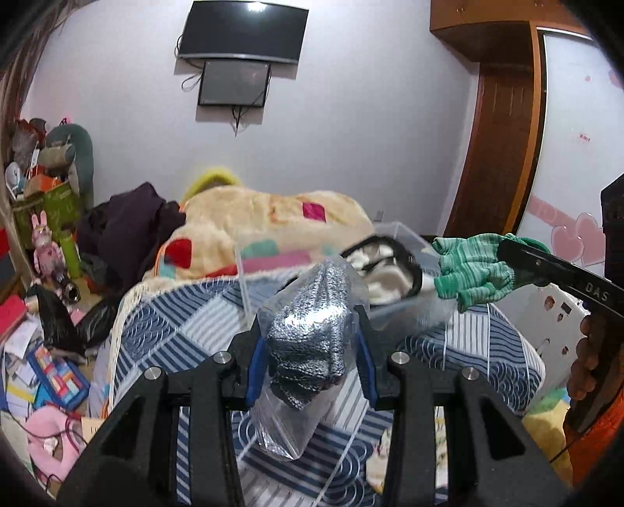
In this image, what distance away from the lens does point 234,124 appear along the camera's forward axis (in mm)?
1272

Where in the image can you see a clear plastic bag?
(308,347)

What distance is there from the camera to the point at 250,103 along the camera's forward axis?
1.18 metres

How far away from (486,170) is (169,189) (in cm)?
256.4

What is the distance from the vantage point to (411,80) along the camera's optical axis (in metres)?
1.44

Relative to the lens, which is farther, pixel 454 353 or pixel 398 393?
pixel 454 353

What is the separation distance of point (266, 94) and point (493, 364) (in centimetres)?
159.3

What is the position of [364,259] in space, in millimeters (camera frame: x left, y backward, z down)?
(-55, -251, 7)

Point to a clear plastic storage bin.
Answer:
[410, 238]

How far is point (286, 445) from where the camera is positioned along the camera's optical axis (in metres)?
0.12

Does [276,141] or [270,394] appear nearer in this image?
[270,394]

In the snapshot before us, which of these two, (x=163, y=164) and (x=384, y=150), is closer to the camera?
(x=163, y=164)

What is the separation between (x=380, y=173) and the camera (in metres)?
1.79

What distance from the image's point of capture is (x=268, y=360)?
96mm

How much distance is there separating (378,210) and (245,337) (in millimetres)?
2004

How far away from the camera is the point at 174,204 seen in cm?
75.3

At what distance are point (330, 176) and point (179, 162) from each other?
103.8 centimetres

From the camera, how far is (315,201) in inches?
33.92

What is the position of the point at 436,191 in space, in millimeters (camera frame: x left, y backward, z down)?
(-1212, -2090, -603)
